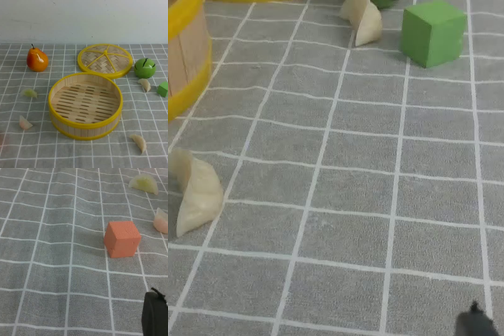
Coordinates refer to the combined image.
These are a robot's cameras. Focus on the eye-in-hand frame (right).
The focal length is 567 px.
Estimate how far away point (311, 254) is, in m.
0.298
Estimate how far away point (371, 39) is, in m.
0.478
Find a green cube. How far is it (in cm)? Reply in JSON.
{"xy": [433, 32], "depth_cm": 42.7}
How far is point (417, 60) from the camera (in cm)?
45.2
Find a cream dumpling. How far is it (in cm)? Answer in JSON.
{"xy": [195, 192], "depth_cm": 30.8}
